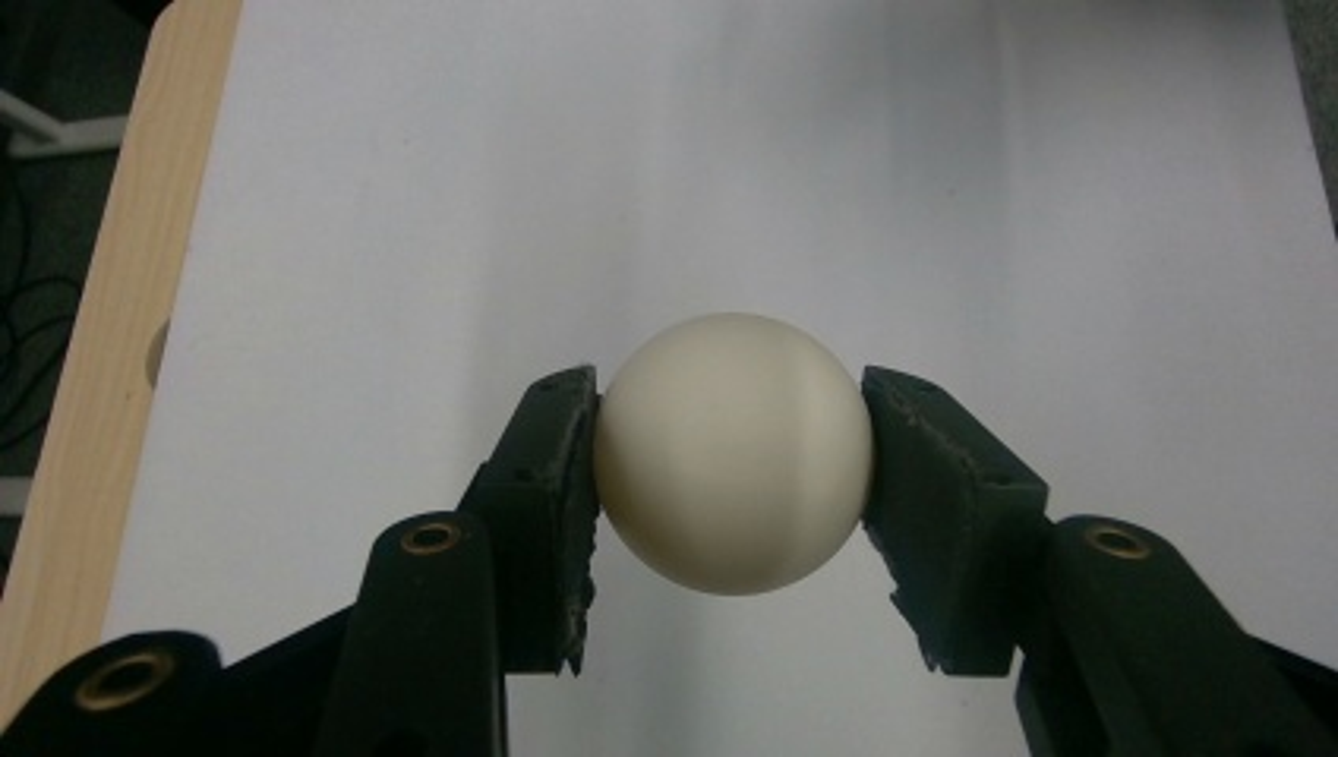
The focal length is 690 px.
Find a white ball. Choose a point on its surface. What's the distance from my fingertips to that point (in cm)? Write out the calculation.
Where the fingertips would meet: at (727, 424), depth ≈ 11.4 cm
White ball: at (730, 427), depth ≈ 7.7 cm
Forward = object depth - fingertip depth = 7.7 - 11.4 = -3.7 cm
Right of the fingertips ≈ -0.3 cm
Down from the fingertips ≈ -0.2 cm
Distance = √(forward² + right² + down²) = √((-3.7)² + (-0.3)² + (-0.2)²) = 3.7 cm
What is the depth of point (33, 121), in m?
1.42
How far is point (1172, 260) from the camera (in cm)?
24.8
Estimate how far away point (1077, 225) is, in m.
0.26
